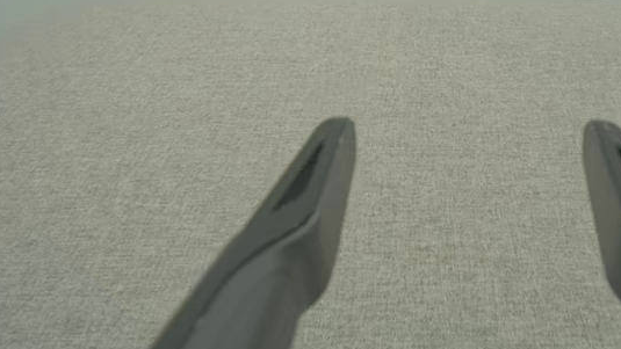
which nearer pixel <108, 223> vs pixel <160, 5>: pixel <108, 223>
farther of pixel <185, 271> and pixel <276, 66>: pixel <276, 66>
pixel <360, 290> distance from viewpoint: 23 centimetres
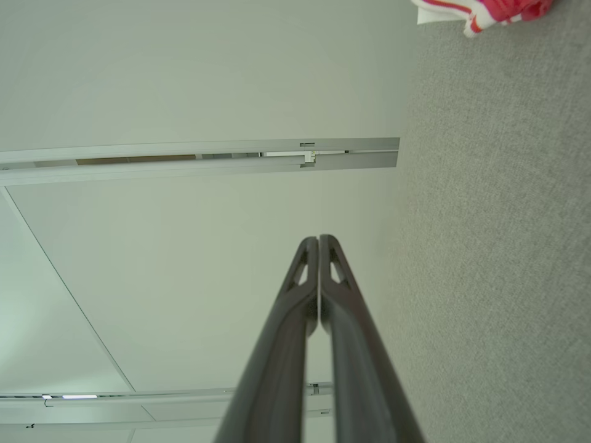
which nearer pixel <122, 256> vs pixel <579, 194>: pixel <579, 194>
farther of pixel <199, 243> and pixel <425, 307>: pixel <199, 243>
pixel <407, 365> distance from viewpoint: 37 centimetres
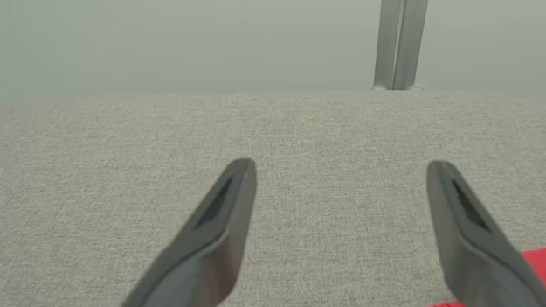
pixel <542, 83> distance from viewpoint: 73 centimetres
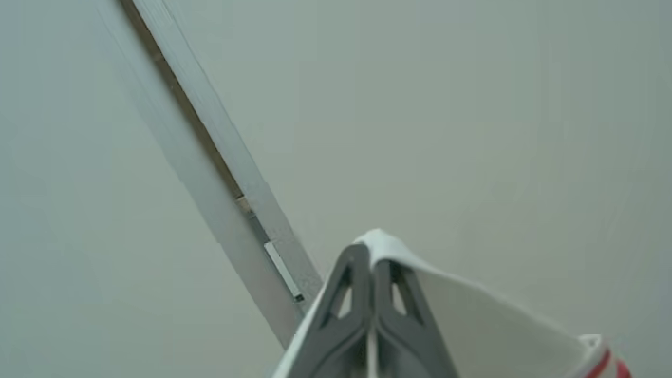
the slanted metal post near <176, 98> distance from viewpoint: 52 centimetres
